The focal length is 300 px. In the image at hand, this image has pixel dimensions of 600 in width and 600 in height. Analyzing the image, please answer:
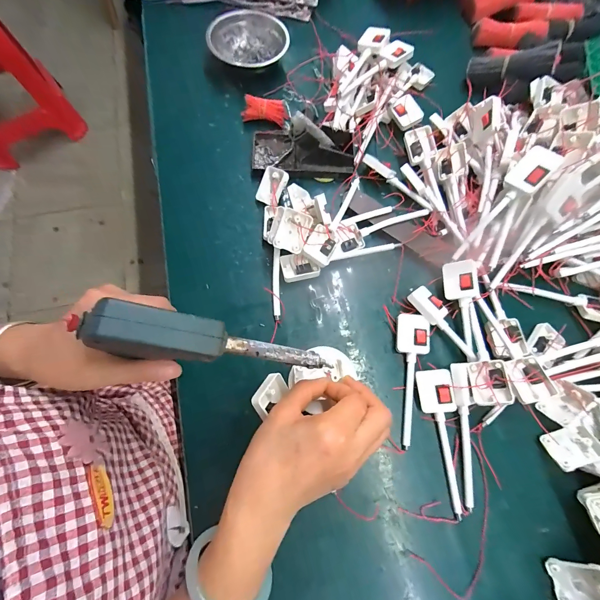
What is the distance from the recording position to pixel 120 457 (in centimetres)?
25.4

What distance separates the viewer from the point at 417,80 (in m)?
0.503

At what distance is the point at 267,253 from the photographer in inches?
16.01

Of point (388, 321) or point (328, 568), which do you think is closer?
point (328, 568)

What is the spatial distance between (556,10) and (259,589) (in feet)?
3.089

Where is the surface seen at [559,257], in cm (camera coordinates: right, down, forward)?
(33.3, -5.4, 38.6)

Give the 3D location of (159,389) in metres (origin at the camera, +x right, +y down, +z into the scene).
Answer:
(-0.185, 0.119, 0.399)

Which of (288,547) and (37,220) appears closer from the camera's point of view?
(288,547)

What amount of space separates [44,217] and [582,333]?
1608mm

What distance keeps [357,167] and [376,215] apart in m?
0.088

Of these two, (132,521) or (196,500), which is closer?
(132,521)

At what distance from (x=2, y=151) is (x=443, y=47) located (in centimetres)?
155.2

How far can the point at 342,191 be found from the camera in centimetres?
44.2

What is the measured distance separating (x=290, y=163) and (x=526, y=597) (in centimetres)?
58.6

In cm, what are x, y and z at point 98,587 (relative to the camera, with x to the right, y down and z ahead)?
(-11.9, 16.9, 17.8)

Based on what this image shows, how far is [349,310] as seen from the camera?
393 millimetres

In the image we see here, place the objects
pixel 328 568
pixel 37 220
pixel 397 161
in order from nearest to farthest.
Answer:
pixel 328 568
pixel 397 161
pixel 37 220

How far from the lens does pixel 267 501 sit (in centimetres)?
21.2

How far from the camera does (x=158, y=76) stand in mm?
569

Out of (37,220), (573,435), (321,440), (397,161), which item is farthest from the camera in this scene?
(37,220)

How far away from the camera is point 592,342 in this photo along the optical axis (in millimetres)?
373

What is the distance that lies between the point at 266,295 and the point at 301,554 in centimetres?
28.1

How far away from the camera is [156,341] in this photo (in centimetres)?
19.1
